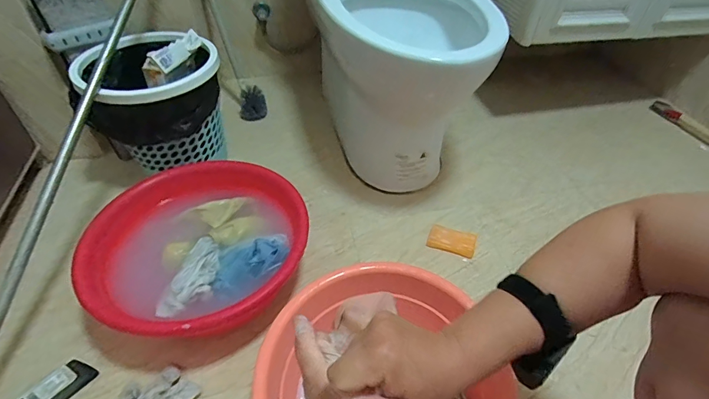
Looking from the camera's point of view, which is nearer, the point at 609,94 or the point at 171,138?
the point at 171,138

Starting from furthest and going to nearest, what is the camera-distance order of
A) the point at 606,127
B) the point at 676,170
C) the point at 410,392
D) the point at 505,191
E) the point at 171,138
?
the point at 606,127 → the point at 676,170 → the point at 505,191 → the point at 171,138 → the point at 410,392

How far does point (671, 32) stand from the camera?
3.181ft

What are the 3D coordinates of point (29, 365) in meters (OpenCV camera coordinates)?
(-0.515, 0.264, 0.656)

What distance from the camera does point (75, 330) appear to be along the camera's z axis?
0.689m

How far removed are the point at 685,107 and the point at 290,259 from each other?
1.250 meters

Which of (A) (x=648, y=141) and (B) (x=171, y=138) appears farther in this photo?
(A) (x=648, y=141)

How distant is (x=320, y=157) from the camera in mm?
1030

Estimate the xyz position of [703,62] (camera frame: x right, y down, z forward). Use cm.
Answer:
(100.3, -39.2, 104.1)

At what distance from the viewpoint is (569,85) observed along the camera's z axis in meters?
1.151

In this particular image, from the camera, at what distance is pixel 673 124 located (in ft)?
3.670

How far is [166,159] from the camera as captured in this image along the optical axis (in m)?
0.855

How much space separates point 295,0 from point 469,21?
594mm

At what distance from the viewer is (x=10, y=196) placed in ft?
2.879

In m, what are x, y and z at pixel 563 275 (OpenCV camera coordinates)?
(0.194, 0.070, 0.347)

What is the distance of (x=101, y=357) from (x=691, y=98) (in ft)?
5.156

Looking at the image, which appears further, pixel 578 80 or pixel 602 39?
pixel 578 80

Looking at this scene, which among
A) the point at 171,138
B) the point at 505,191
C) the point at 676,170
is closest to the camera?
the point at 171,138

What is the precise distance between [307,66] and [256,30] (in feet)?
0.587

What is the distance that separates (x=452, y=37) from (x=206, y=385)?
843 mm

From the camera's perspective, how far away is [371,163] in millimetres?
897

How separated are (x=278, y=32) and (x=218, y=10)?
17.6 centimetres

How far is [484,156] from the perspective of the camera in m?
1.014
